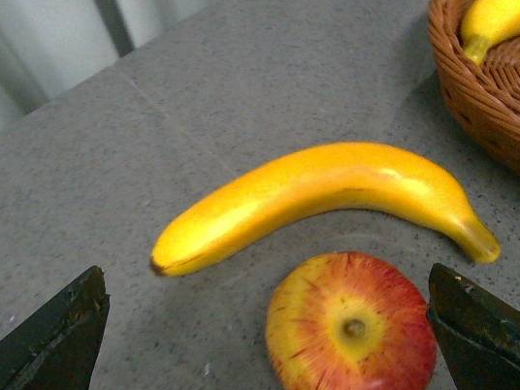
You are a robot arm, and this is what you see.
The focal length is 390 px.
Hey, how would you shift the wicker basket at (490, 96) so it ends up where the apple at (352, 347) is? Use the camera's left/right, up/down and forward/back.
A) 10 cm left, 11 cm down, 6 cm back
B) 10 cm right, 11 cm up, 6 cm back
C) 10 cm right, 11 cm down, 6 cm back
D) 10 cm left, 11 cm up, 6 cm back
A) 10 cm left, 11 cm down, 6 cm back
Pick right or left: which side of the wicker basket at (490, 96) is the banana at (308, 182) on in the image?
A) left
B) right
A) left
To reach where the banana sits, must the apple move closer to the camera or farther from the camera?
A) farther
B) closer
A) farther
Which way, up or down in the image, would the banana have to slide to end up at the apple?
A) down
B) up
A) down
